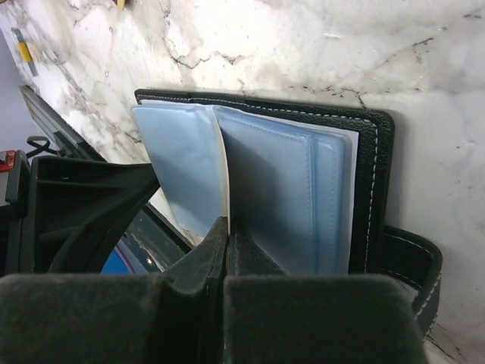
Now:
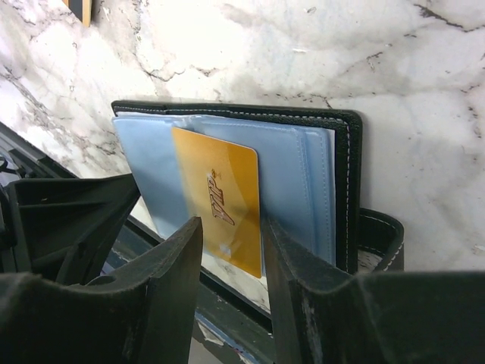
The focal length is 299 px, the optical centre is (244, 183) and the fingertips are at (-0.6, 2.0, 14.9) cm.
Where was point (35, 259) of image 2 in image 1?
[41, 234]
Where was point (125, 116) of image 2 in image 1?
[147, 104]
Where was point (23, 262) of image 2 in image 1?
[28, 235]
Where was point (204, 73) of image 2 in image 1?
[229, 60]
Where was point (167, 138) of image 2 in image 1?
[187, 128]
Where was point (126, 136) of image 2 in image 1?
[146, 126]
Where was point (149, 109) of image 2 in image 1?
[173, 97]
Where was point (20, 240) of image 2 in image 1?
[31, 213]
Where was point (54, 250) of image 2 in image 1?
[61, 228]
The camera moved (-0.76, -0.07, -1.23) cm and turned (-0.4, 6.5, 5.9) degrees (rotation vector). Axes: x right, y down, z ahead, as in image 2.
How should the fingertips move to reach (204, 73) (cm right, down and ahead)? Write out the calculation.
In image 1: (229, 60)
Lens distortion: small
With the camera's turn undone = (229, 60) rotated by (0.4, -6.5, -5.9) degrees = (182, 60)
Disparity in x = 182 - 204 = -22 px
Pixels from centre = 182 - 244 = -62 px
Depth = (focal length * move right - pixels from centre * move ahead) / disparity = (299 * (-0.76) - (-62) * (-1.23)) / (-22) = (-227.24 - 76.26) / (-22) = -303.5 / (-22) = 13.8 cm
Right of the camera = (x - centre x) * depth / focal length = (204 - 244) * 13.8 / 299 = -1.8 cm
Down from the camera = (y - centre y) * depth / focal length = (73 - 183) * 13.8 / 299 = -5.1 cm
Offset = (right, down, depth) - fingertips = (-1.8, -5.1, 13.8) - (-0.6, 2.0, 14.9) = (-1.2, -7.1, -1.1) cm
Is that point where the fingertips would close? no
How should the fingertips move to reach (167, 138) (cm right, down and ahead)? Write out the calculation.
In image 1: (187, 128)
Lens distortion: small
With the camera's turn undone = (187, 128) rotated by (0.4, -6.5, -5.9) degrees = (145, 132)
Disparity in x = 145 - 167 = -22 px
Pixels from centre = 145 - 244 = -99 px
Depth = (focal length * move right - pixels from centre * move ahead) / disparity = (299 * (-0.76) - (-99) * (-1.23)) / (-22) = (-227.24 - 121.77) / (-22) = -349.01 / (-22) = 15.9 cm
Right of the camera = (x - centre x) * depth / focal length = (167 - 244) * 15.9 / 299 = -4.1 cm
Down from the camera = (y - centre y) * depth / focal length = (138 - 183) * 15.9 / 299 = -2.4 cm
Offset = (right, down, depth) - fingertips = (-4.1, -2.4, 15.9) - (-0.6, 2.0, 14.9) = (-3.5, -4.4, 1.0) cm
Is that point where the fingertips would close? no
